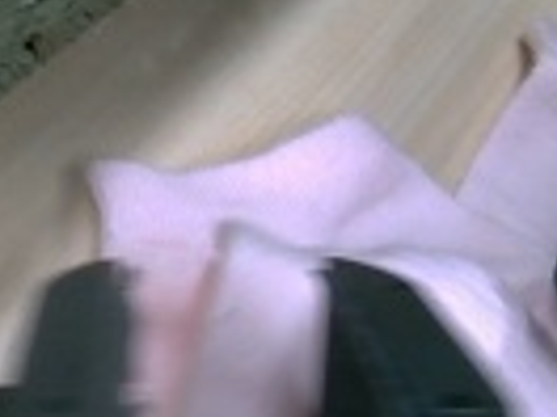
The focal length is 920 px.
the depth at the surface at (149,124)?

Approx. 17.0 centimetres.

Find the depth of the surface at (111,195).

Approx. 15.2 centimetres.

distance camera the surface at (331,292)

Approx. 10.1 centimetres.

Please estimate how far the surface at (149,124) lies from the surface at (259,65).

Approx. 3.2 centimetres.

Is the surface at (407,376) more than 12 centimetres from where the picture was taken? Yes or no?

No.

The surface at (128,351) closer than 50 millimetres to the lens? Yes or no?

No.

